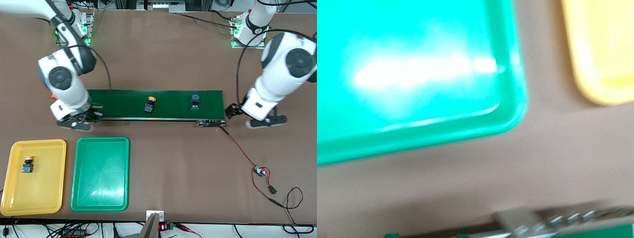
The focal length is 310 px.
Which of the spot at pixel column 596, row 236 and the spot at pixel column 406, row 221 is the camera farther from? -> spot at pixel column 406, row 221
For the log: distance between the spot at pixel column 611, row 54 and the spot at pixel column 597, row 177, in millimeters? -> 126
The spot at pixel column 611, row 54 — depth, in millimeters? -> 324
What's the distance to the spot at pixel column 350, row 127 from the camera position, in millimeters? -> 291
How far away from the viewer does the spot at pixel column 597, row 177 sit, in millimeters? -> 328
Find the depth of the spot at pixel column 348, row 218. I need it in millimeters. -> 294
depth from camera for the spot at pixel column 526, row 207
I need it in millimeters. -> 319
